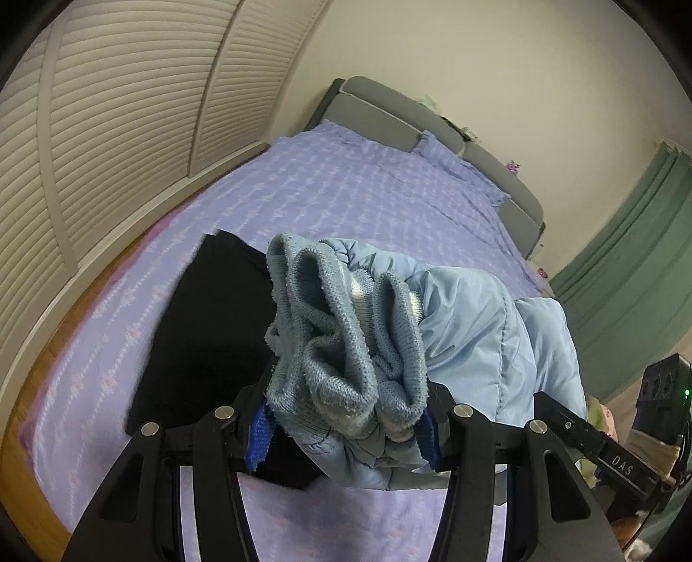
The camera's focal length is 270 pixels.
Find the grey headboard. Give the pixel, then the depth in meters.
=> (389, 113), 1.40 m
What is the depth value of the spot at pixel (365, 309)?
=> Roughly 0.09 m.
How long would a straight line from the spot at pixel (403, 125) to the spot at pixel (346, 88) be?
=> Roughly 0.45 m.
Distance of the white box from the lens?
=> No white box visible.
How far do you reckon the purple patterned cover at (346, 190) is from the spot at pixel (270, 126)?
=> Roughly 1.53 m.
what depth is the black folded garment at
=> Roughly 0.29 m.
